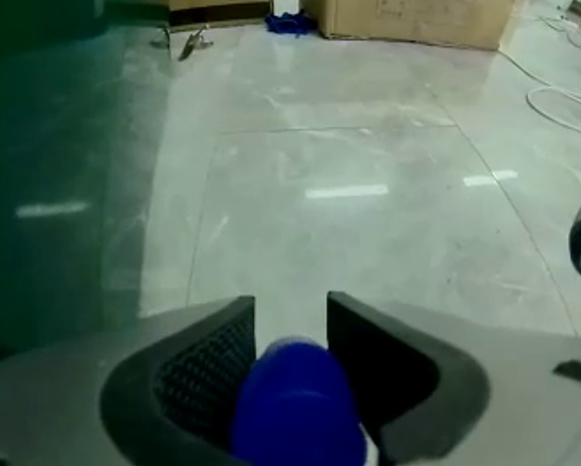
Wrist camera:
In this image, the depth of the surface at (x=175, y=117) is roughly 0.39 meters.
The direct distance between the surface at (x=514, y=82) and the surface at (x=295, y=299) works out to 0.73 meters.
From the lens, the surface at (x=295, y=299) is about 0.26 meters away.
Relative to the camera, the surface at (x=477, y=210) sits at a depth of 0.30 meters.
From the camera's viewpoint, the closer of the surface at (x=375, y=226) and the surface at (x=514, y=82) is the surface at (x=375, y=226).
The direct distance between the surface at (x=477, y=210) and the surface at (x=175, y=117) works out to 0.47 meters.
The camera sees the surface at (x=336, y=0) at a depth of 0.47 meters.
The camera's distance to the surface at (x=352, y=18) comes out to 0.51 meters.
